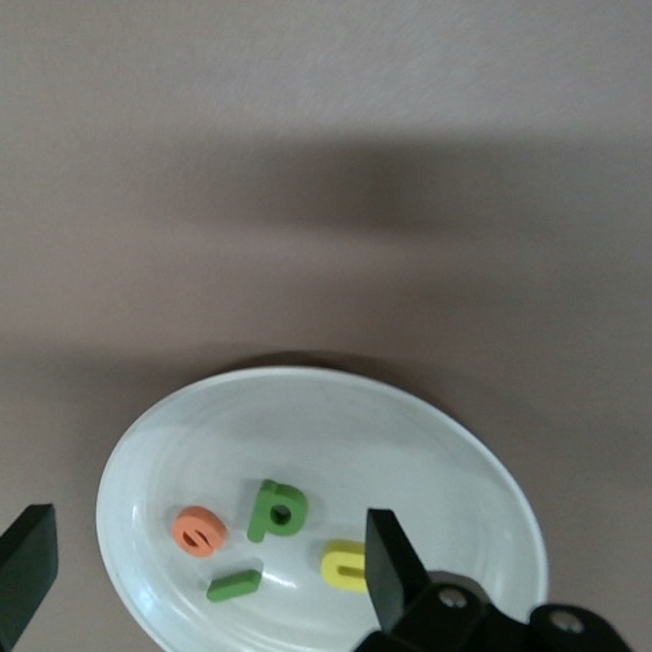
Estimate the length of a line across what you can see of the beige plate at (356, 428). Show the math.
True size ≈ 18.8 cm
Opposite edges: (97, 509), (531, 509)
Size in the image = 531 − 97 = 434 px
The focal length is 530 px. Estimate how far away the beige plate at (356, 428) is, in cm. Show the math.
Distance from the camera = focal length × true size / size in the image = 530 × 18.8 / 434 = 23.0 cm
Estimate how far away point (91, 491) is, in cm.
28.5
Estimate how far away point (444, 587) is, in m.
0.11
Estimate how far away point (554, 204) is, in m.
0.18
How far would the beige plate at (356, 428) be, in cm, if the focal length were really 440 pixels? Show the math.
Distance from the camera = focal length × true size / size in the image = 440 × 18.8 / 434 = 19.1 cm
